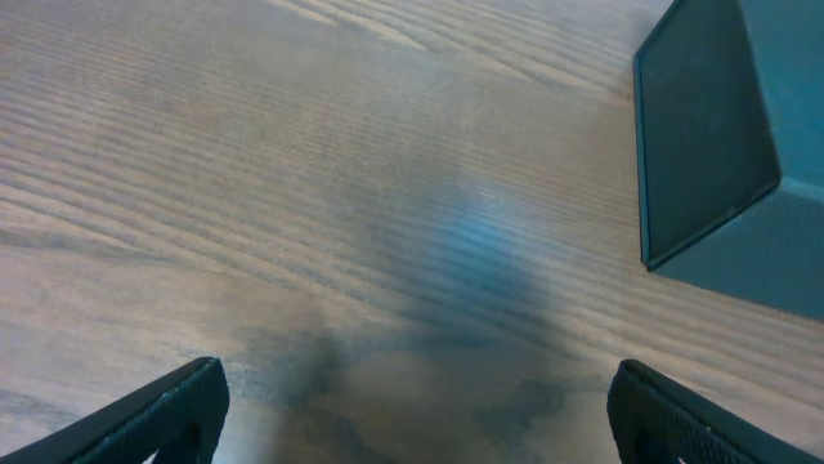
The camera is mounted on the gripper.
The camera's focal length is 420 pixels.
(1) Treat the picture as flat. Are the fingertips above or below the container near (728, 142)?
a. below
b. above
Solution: a.
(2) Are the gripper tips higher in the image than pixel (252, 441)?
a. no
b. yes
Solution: b.
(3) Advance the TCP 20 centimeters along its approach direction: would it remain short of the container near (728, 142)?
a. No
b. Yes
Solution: a.
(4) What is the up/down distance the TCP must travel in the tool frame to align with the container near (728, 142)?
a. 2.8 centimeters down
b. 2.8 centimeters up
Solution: b.
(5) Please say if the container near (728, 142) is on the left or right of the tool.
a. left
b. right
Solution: b.
